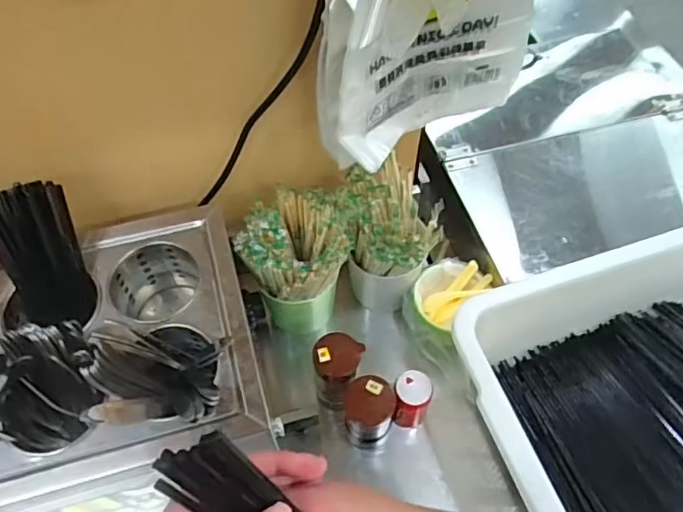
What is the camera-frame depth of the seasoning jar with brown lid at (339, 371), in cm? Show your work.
Opposite edges: (346, 334), (318, 403)
Real size parallel to the image plane ≈ 9.6 cm
Apparent size = sqrt((346 - 318)^2 + (403 - 334)^2) = 74 px
Focal length ≈ 580 px
Distance = focal length * real size / apparent size = 580 * 9.6 / 74 = 75.2 cm
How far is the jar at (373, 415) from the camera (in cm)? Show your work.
Opposite edges: (370, 374), (370, 448)
Real size parallel to the image plane ≈ 9.3 cm
Apparent size = 448 - 374 = 74 px
Distance = focal length * real size / apparent size = 580 * 9.3 / 74 = 72.9 cm
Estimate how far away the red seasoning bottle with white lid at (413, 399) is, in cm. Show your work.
Opposite edges: (413, 369), (412, 428)
Real size parallel to the image plane ≈ 7.5 cm
Apparent size = sqrt((413 - 412)^2 + (428 - 369)^2) = 59 px
Distance = focal length * real size / apparent size = 580 * 7.5 / 59 = 73.7 cm
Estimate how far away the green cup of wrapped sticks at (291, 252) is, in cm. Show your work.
Opposite edges: (291, 188), (291, 333)
Real size parallel to the image plane ≈ 19.4 cm
Apparent size = 333 - 188 = 145 px
Distance = focal length * real size / apparent size = 580 * 19.4 / 145 = 77.6 cm
